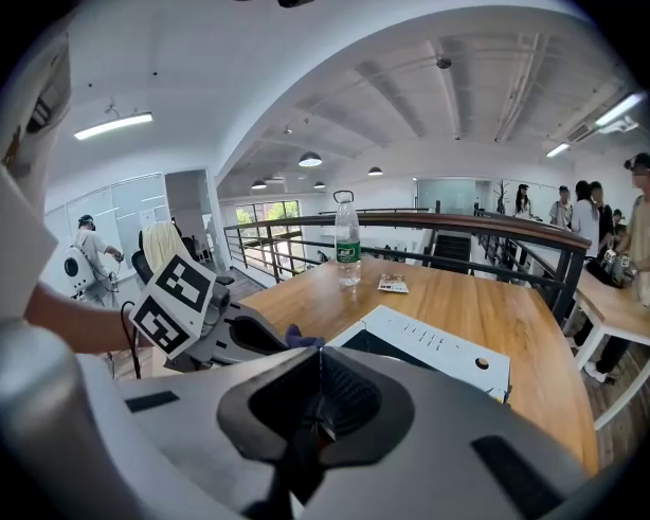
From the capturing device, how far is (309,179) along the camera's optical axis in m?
6.364

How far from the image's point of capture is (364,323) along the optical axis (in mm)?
270

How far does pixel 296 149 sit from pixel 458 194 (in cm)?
552.1

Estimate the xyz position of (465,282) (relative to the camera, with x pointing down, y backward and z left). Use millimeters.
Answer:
(81, -496, -543)

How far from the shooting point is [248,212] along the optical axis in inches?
216.08

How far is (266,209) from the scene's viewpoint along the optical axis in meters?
5.813

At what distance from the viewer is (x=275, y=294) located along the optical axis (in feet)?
1.864

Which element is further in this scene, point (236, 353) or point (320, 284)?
point (320, 284)

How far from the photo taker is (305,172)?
6146mm

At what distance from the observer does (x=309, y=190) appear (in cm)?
653.1

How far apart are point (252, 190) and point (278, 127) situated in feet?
8.885

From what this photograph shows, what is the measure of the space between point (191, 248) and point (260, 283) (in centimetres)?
143.0

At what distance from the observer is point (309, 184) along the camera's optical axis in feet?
21.154

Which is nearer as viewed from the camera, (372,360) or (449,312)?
(372,360)

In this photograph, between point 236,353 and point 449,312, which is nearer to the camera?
point 236,353

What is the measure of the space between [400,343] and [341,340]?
93mm

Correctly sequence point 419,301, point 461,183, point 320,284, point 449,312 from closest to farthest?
point 449,312
point 419,301
point 320,284
point 461,183

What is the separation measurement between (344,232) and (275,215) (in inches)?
243.16

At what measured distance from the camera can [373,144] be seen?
4.739 metres

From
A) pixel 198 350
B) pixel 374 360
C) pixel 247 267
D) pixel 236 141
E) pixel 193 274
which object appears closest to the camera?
pixel 374 360

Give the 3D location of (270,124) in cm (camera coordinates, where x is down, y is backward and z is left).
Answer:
(-154.0, -145.2, 61.0)

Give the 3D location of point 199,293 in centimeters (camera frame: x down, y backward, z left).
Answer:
(3.4, -13.6, 12.8)

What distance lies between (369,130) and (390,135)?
0.739 meters
